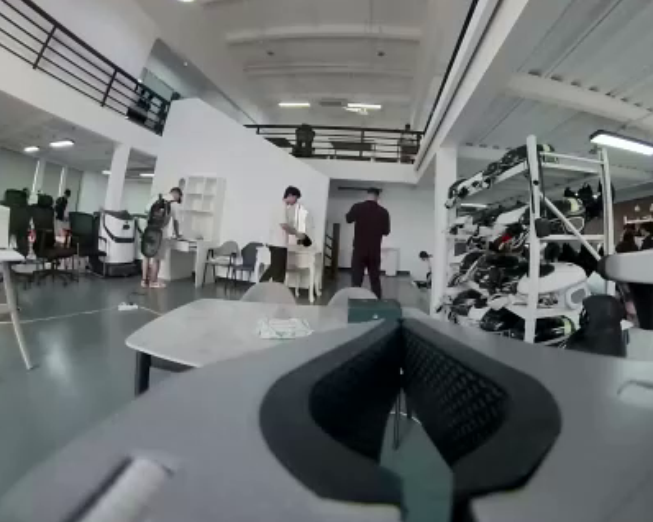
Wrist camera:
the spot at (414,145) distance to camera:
5.16 metres.
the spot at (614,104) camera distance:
1.05 metres.
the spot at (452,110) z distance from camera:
2.20 metres.
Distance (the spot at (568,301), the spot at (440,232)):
2.12 metres.
